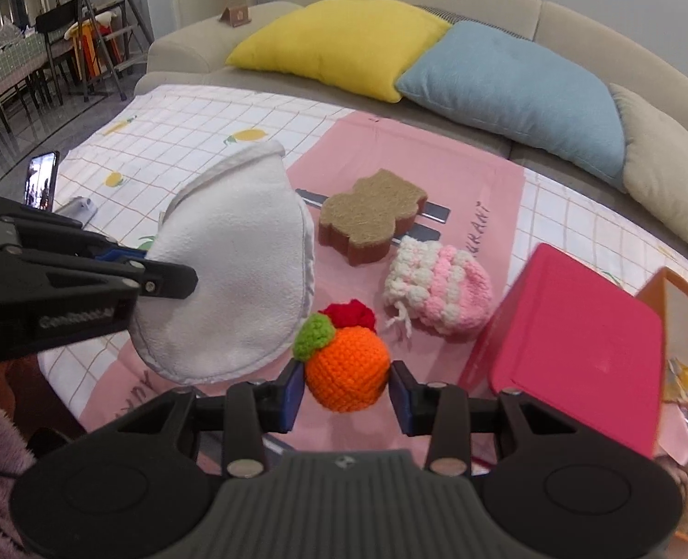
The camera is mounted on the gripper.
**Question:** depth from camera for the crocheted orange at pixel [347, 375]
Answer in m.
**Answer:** 0.128

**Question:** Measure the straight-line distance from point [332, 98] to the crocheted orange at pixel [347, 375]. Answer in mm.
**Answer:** 593

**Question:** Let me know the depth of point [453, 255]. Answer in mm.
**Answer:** 303

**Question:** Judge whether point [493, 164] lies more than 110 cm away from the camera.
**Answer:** No

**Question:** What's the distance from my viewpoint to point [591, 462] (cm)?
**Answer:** 4.8

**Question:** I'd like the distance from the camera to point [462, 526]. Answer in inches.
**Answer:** 1.6

